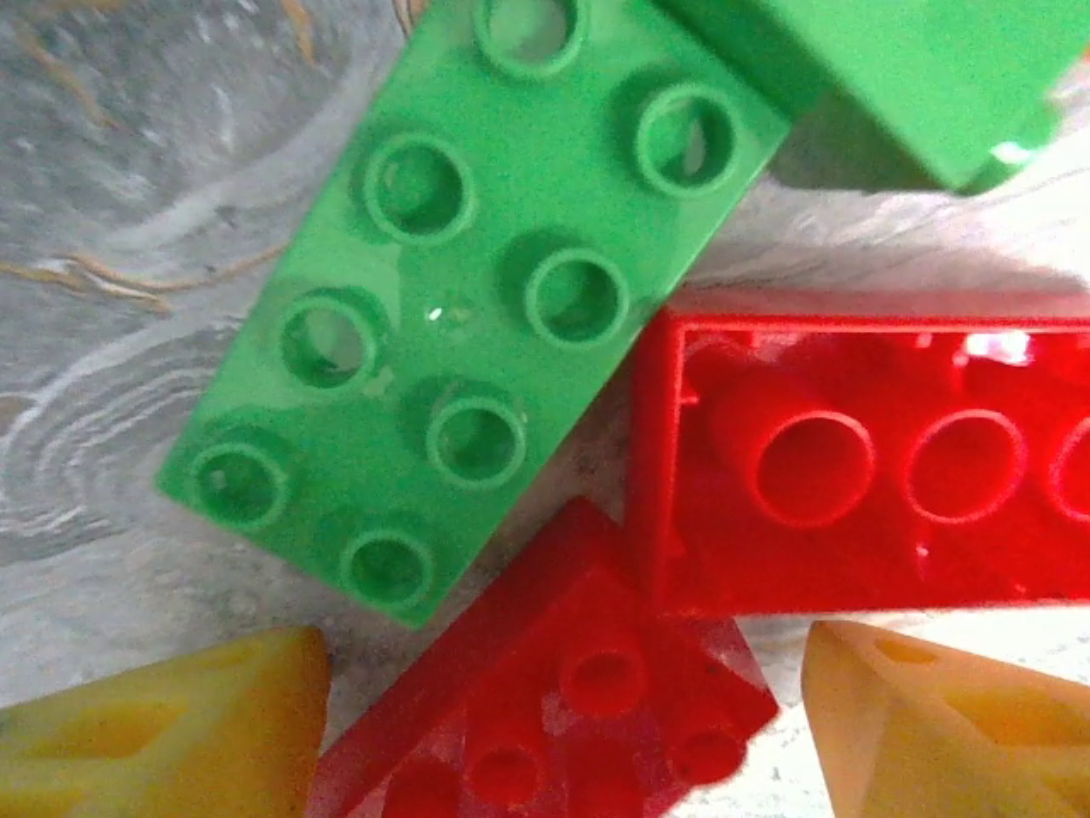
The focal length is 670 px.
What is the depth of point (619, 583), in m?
0.072
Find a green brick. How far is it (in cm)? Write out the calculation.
Position in the image: (460, 324)
Opposite edges: (327, 183), (601, 386)
Size in the image = √((601 − 327)² + (386 − 183)²) = 341 px
True size ≈ 3.0 cm
Depth = focal length × true size ÷ size in the image = 670 × 3.0 ÷ 341 = 5.9 cm
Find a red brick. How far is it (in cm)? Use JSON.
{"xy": [562, 699], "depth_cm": 7.7}
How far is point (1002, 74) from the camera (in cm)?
4.7
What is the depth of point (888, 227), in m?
0.081
